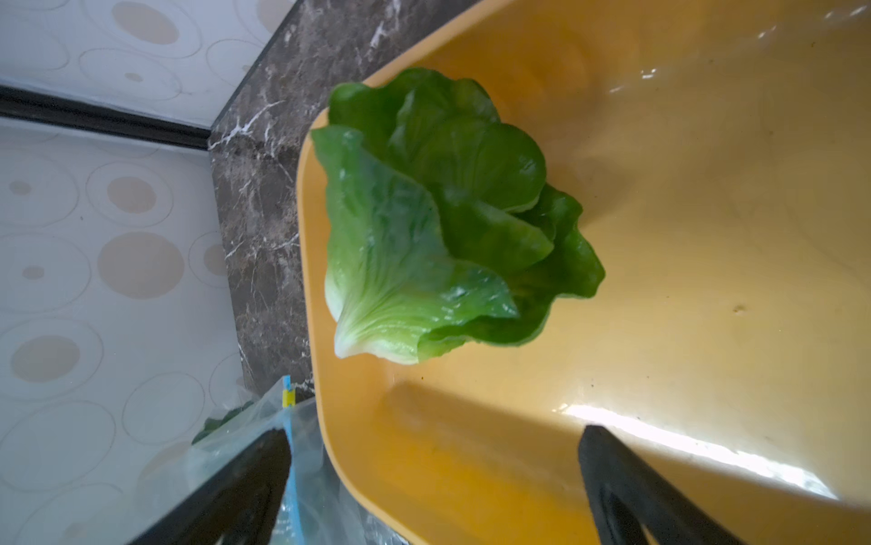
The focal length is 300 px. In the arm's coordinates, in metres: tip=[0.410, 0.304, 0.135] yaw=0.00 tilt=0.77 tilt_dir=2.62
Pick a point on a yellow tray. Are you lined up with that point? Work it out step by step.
Yellow tray: at (694, 110)
Spot straight below the gripper: (560, 344)
Error right in the picture ≈ 0.054 m
Error up in the picture ≈ 0.113 m
Picture right, in the arm's axes = (cos(yaw), sin(yaw)) = (cos(0.00), sin(0.00)) = (1.000, 0.000)
Picture up, in the arm's axes = (-sin(yaw), cos(yaw)) = (0.000, 1.000)
Move = error right · picture right + error up · picture up = 0.054 · (1.000, 0.000) + 0.113 · (0.000, 1.000) = (0.054, 0.113) m
Goal = tip + move = (0.410, 0.304) + (0.054, 0.113) = (0.464, 0.417) m
Length of the move = √(0.054² + 0.113²) = 0.125 m
Lined up (within 0.02 m)? 0.125 ≥ 0.02, so no
